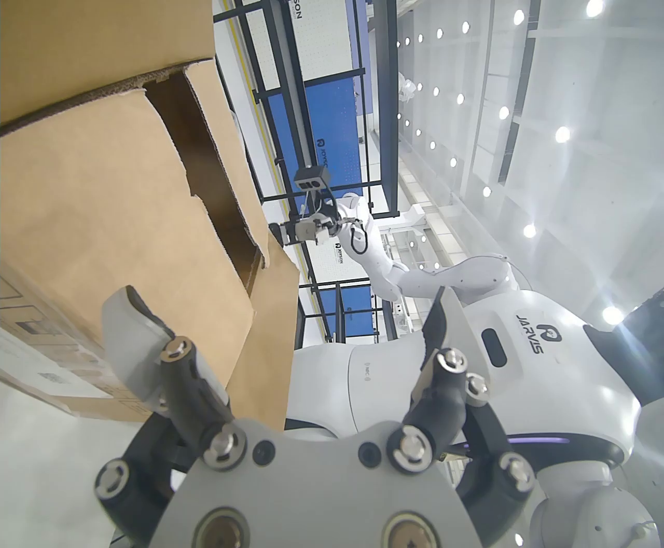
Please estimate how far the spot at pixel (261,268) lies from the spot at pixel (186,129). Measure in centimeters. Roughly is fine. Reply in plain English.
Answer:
The spot at pixel (261,268) and the spot at pixel (186,129) sit about 21 cm from each other.
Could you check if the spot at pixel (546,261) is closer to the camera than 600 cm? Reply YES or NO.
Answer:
YES
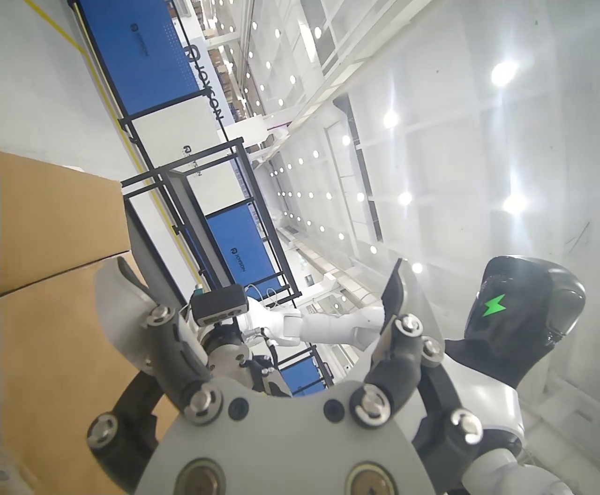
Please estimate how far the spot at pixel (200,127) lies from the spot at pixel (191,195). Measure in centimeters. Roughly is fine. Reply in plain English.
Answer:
The spot at pixel (200,127) and the spot at pixel (191,195) sit about 196 cm from each other.
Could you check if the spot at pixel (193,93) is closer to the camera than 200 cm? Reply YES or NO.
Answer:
NO
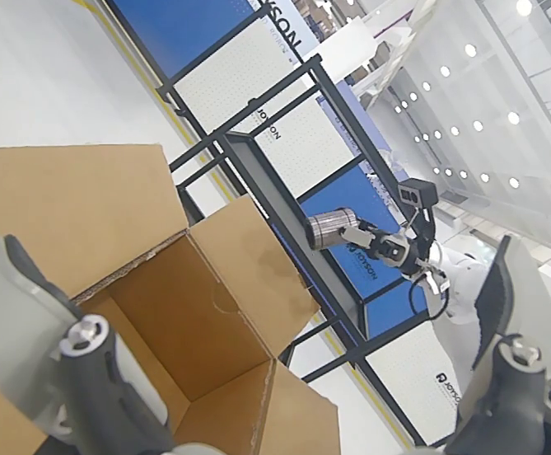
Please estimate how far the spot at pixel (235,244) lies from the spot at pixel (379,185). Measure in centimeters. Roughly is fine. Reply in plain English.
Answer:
The spot at pixel (235,244) and the spot at pixel (379,185) sit about 273 cm from each other.
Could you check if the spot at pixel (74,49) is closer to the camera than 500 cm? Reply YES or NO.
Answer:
YES
